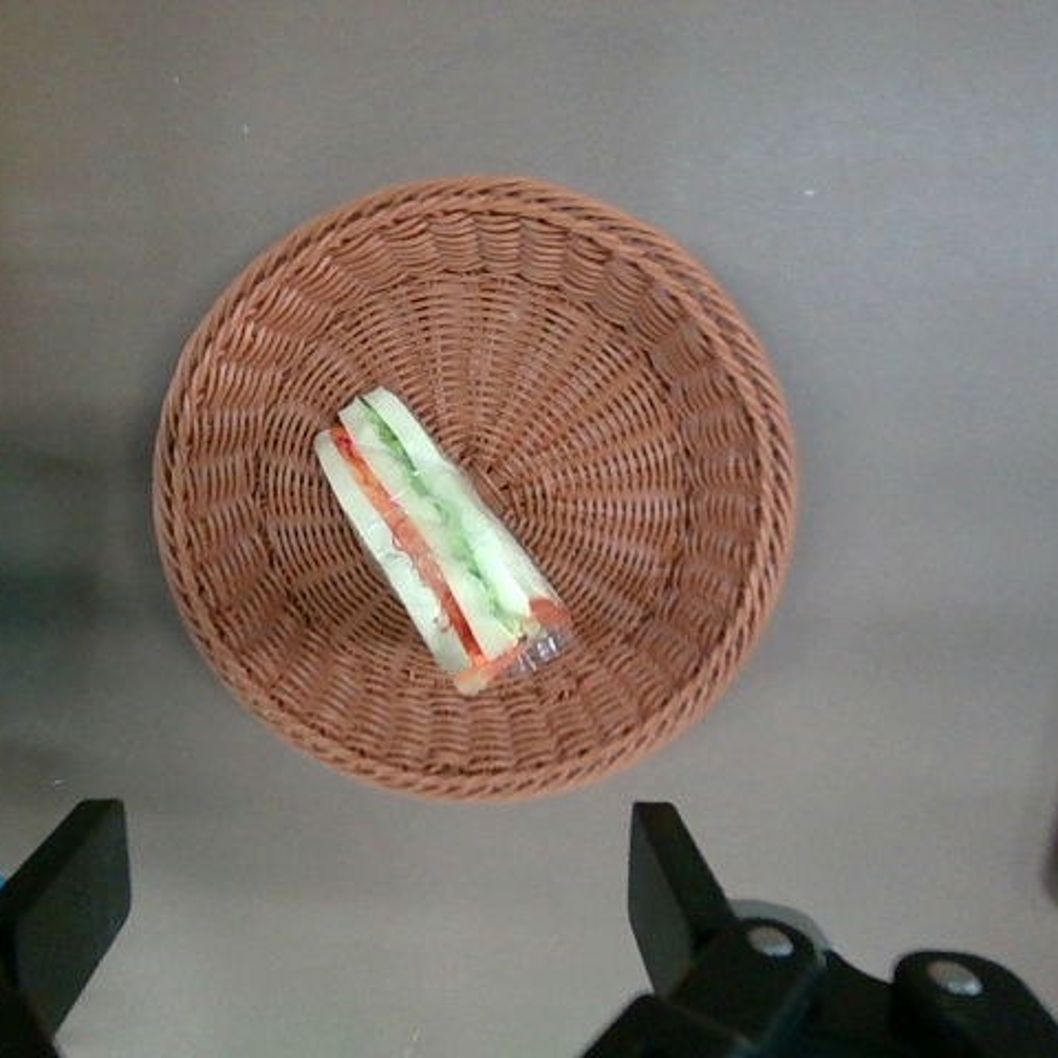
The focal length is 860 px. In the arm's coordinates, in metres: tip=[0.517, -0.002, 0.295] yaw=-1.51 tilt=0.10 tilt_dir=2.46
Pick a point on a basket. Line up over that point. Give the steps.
Basket: pixel (664, 355)
Where the gripper would land: (448, 557)
Offset right in the image: about 0.097 m
Offset up in the image: about 0.078 m
Image right, in the arm's axes = (cos(yaw), sin(yaw)) = (cos(-1.51), sin(-1.51)) = (0.061, -0.998)
Image up, in the arm's axes = (-sin(yaw), cos(yaw)) = (0.998, 0.061)
Move = offset right * image right + offset up * image up = 0.097 * (0.061, -0.998) + 0.078 * (0.998, 0.061) = (0.084, -0.092) m
New position = tip + move = (0.517, -0.002) + (0.084, -0.092) = (0.601, -0.094) m
Distance to move = sqrt(0.084^2 + (-0.092)^2) = 0.125 m
Already lined up (within 0.02 m)? 0.125 >= 0.02, so no
